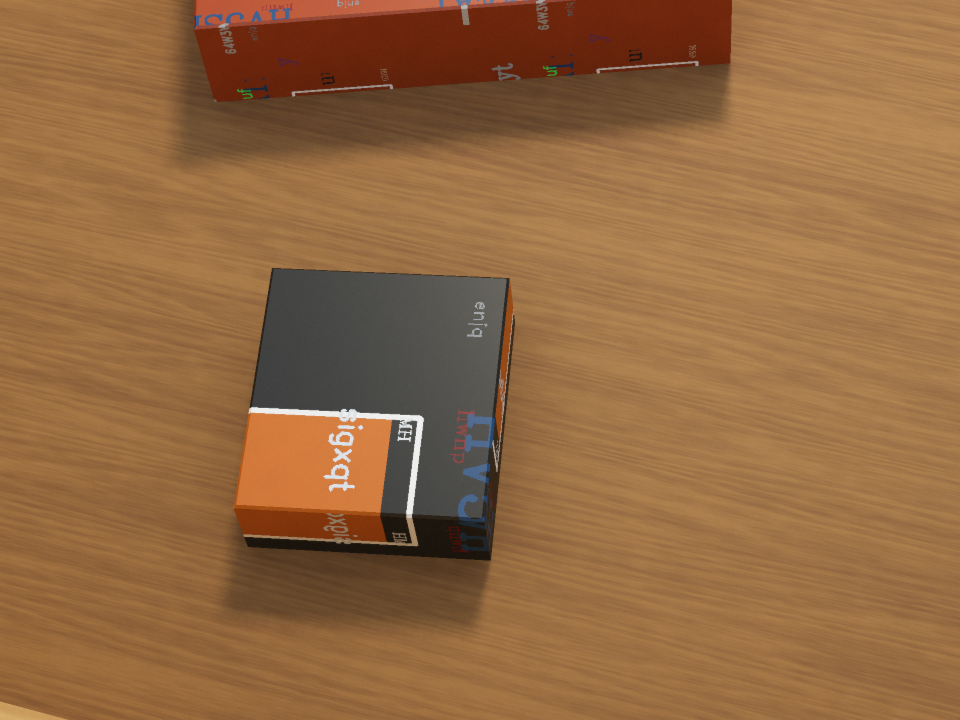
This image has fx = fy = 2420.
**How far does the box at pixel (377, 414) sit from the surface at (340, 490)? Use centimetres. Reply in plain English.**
Around 2.6 cm.

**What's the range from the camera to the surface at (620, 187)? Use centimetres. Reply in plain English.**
It's about 76.8 cm away.

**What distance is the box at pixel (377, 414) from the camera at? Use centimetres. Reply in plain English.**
Approximately 70.3 cm.

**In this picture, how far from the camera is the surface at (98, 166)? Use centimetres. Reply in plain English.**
Its depth is about 78.7 cm.

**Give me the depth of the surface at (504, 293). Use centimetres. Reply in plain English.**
Roughly 72.0 cm.

